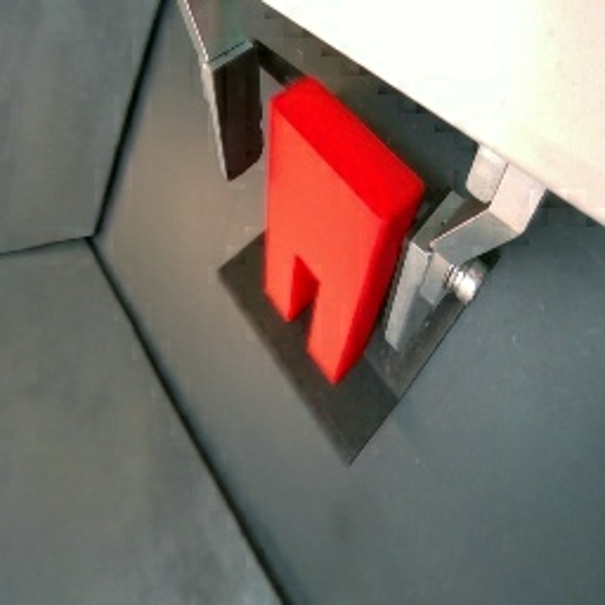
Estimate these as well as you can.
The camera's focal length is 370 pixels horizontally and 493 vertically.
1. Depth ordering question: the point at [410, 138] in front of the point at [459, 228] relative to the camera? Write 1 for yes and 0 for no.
0
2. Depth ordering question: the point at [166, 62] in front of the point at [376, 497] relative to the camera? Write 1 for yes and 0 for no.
0
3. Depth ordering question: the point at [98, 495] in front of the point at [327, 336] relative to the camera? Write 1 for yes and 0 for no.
0
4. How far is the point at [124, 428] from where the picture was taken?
It's about 308 mm away.
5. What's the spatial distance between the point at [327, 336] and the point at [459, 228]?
Just about 96 mm.
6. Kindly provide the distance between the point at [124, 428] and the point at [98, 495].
It's about 41 mm.
